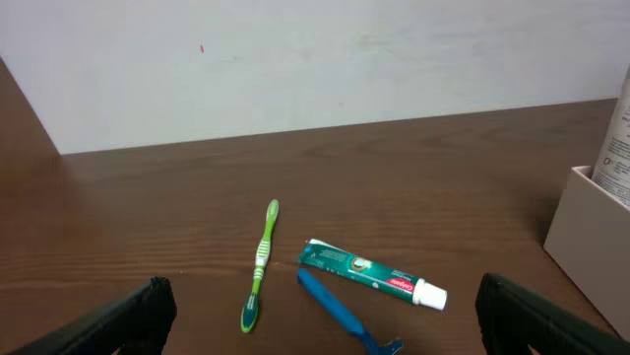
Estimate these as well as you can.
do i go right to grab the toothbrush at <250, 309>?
no
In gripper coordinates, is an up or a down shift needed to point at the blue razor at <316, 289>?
down
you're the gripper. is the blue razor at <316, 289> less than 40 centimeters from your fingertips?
yes
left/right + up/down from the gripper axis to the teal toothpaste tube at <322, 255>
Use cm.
right: 0.5 centimeters, down: 13.6 centimeters
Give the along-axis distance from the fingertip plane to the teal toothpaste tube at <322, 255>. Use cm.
17.9 centimeters
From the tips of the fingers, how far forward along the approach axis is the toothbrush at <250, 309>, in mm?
126 millimeters
